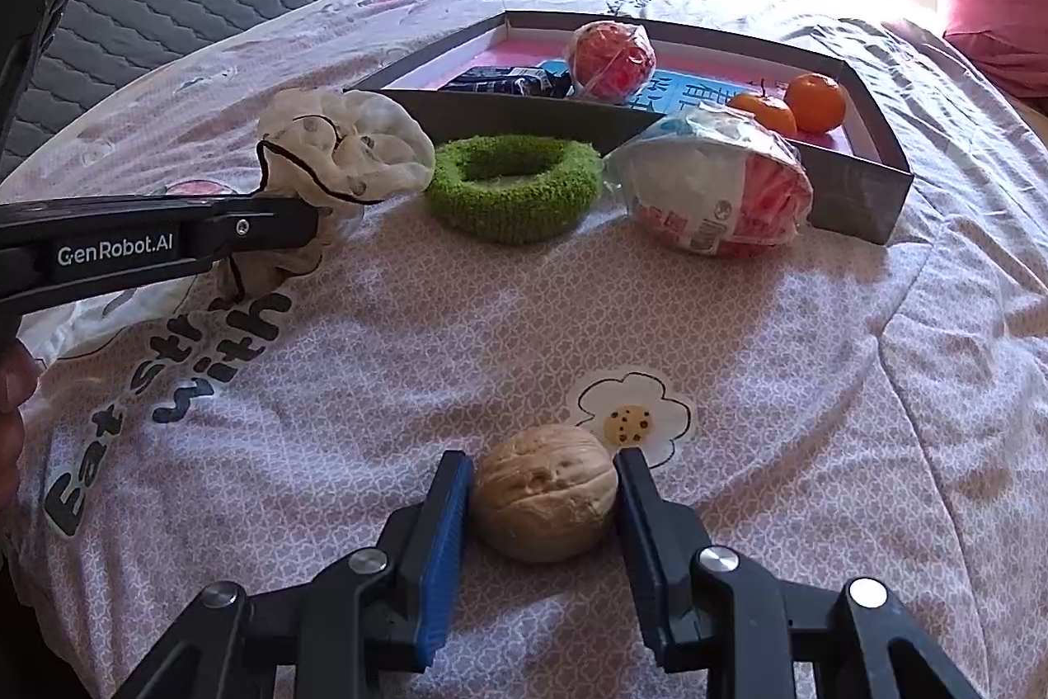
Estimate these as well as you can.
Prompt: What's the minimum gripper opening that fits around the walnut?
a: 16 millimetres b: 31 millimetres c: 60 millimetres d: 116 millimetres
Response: b

